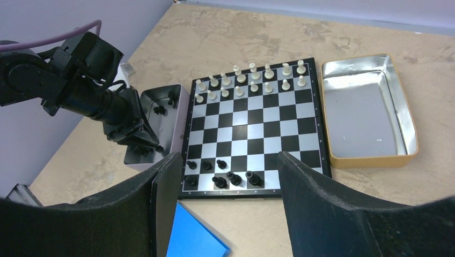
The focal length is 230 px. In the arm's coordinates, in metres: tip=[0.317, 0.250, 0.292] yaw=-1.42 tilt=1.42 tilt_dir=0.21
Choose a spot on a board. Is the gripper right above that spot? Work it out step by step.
Board: at (257, 131)
Where the gripper would land: (287, 220)
Offset right in the picture: about -0.036 m
Offset up in the picture: about 0.161 m
Picture right, in the arm's axes = (cos(yaw), sin(yaw)) = (cos(-1.42), sin(-1.42)) = (0.150, -0.989)
Picture up, in the arm's axes = (-sin(yaw), cos(yaw)) = (0.989, 0.150)
Move = offset right * picture right + offset up * picture up = -0.036 * (0.150, -0.989) + 0.161 * (0.989, 0.150) = (0.154, 0.060) m
Target = tip + move = (0.317, 0.250) + (0.154, 0.060) = (0.471, 0.310) m
Length of the move = sqrt(0.154^2 + 0.060^2) = 0.165 m
Lined up (within 0.02 m)? 0.165 >= 0.02, so no
